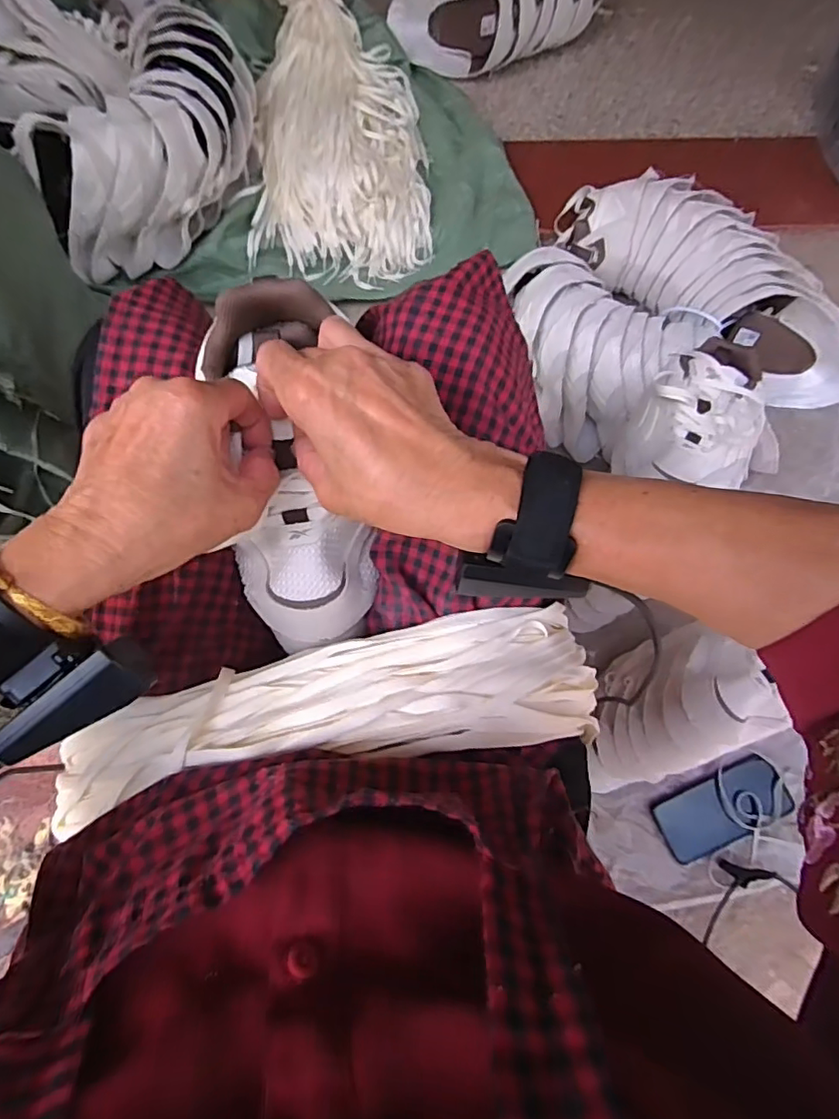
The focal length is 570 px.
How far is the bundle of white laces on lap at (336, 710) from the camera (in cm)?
34.4
